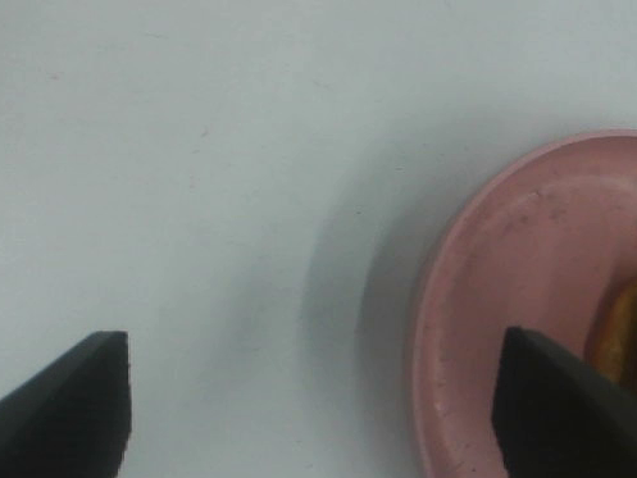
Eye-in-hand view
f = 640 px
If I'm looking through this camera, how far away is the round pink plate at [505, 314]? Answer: 0.276 metres
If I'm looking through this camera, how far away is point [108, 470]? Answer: 0.110 metres
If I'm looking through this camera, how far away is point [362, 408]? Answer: 0.265 metres
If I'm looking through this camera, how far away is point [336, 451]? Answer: 0.261 metres
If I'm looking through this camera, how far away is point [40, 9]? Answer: 0.246 metres
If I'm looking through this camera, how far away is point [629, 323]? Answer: 0.258 metres
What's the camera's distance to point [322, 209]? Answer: 0.269 metres
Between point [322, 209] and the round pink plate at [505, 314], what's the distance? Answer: 0.090 metres
